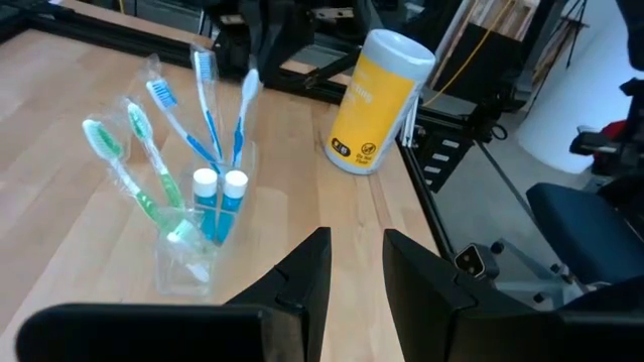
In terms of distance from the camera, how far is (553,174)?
3.01 meters

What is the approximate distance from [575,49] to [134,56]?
3.64 meters

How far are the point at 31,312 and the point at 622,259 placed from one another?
168.4cm

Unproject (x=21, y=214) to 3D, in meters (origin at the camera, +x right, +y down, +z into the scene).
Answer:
(-0.313, 0.035, 0.340)

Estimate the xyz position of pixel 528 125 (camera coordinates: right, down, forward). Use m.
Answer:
(2.119, -0.569, 3.305)

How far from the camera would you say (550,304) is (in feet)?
5.21

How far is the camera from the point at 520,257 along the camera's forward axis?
5.877ft

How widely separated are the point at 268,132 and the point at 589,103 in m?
3.32

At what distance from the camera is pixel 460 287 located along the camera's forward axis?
0.07 m

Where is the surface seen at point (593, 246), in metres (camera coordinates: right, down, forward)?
(1.033, 0.250, 1.216)

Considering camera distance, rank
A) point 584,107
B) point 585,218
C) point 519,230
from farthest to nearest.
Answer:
point 584,107 > point 519,230 > point 585,218

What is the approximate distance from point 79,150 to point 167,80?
237 millimetres

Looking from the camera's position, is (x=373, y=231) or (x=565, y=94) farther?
(x=565, y=94)

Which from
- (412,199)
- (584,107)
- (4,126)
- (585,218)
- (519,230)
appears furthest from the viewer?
(584,107)

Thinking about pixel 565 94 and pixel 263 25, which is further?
pixel 565 94

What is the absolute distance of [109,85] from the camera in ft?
1.78

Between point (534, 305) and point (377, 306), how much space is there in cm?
162.4

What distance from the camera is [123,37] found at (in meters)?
0.64

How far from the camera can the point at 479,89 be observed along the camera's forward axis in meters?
3.47

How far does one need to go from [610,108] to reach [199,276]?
137.38 inches

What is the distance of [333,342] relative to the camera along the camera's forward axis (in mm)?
339

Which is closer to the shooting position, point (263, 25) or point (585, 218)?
point (263, 25)

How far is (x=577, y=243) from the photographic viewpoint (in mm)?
1222
